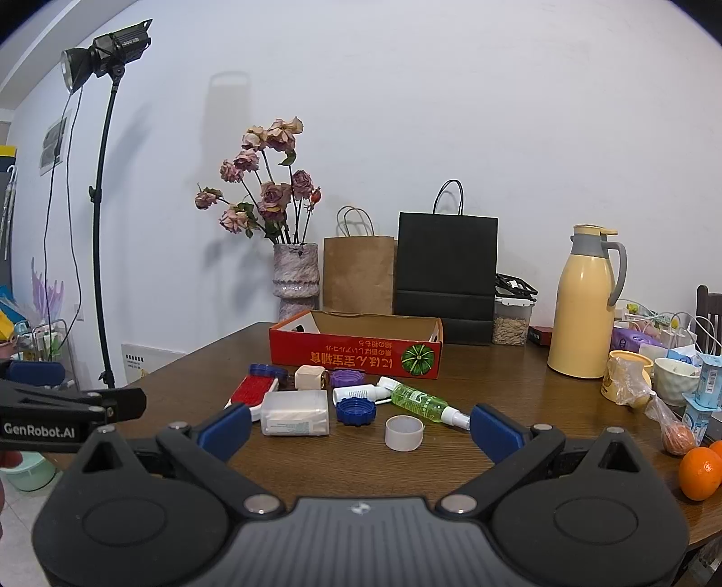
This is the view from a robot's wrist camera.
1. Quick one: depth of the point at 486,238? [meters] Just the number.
0.772
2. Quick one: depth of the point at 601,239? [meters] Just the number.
0.540
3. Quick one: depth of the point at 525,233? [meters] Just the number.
0.853
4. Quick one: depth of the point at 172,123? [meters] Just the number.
0.966
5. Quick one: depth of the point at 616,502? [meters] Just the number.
0.045
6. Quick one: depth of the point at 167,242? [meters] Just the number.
1.072
